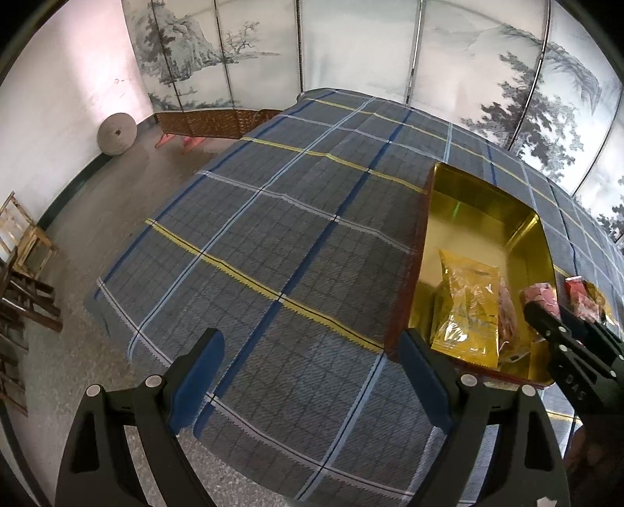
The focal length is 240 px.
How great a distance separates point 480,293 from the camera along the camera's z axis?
0.158 metres

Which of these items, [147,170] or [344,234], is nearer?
[344,234]

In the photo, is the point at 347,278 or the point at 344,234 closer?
the point at 347,278

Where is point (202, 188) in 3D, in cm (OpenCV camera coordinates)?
(-15.2, -10.6, 29.9)

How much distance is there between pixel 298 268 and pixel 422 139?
362 mm

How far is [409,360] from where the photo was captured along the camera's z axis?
90 mm

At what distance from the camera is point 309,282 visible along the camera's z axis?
22.2 cm

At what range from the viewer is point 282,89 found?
975 mm

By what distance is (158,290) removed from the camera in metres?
0.216

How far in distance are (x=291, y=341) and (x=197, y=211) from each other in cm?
20.2

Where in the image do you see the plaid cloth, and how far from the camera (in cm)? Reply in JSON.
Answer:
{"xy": [272, 233], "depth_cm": 25.3}

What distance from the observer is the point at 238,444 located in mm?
142

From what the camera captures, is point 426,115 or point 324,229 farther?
point 426,115

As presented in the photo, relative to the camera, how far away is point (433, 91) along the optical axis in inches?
27.90

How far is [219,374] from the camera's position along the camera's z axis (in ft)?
0.576

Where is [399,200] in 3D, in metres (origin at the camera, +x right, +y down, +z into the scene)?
(0.111, -0.082, 0.281)

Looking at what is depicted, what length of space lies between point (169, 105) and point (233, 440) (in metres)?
2.065

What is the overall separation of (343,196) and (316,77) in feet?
3.194
